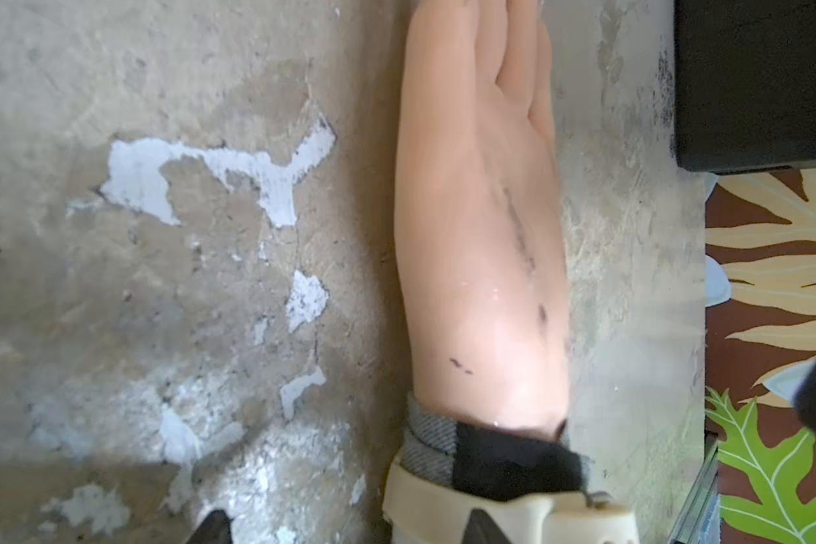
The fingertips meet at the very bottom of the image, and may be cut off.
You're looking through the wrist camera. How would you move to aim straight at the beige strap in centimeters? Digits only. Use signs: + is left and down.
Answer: (-5.1, +0.4)
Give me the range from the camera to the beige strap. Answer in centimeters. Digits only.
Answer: 9.9
